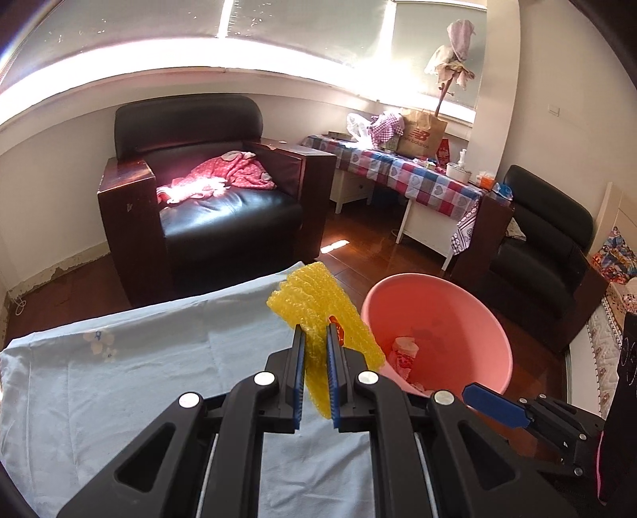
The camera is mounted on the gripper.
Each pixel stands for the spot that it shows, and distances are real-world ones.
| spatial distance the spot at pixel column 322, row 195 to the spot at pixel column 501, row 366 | 0.92 metres. |
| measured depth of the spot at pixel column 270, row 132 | 1.43 metres. |
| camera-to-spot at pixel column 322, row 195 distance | 1.01 metres. |
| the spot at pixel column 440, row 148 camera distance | 1.56 metres. |
